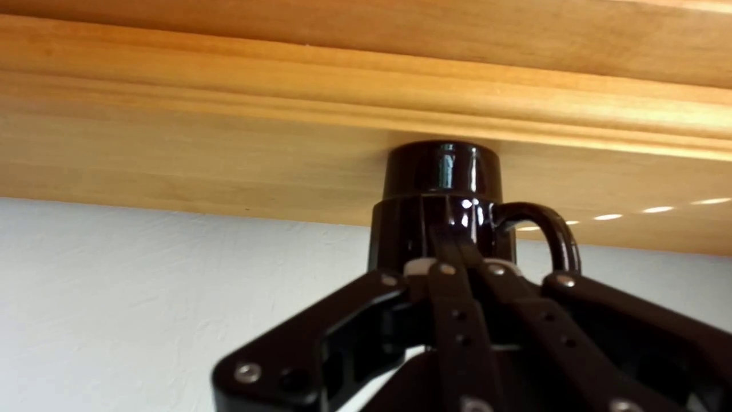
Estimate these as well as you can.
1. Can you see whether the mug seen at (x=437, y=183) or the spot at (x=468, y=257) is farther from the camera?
The mug seen at (x=437, y=183) lies farther out.
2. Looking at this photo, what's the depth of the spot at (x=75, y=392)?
It's about 38 cm away.
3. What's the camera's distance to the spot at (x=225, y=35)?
Depth: 20 cm.
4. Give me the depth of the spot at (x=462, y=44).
It's 20 cm away.
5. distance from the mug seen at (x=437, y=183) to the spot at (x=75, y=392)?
Close to 40 cm.
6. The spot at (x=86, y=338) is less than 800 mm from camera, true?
Yes.
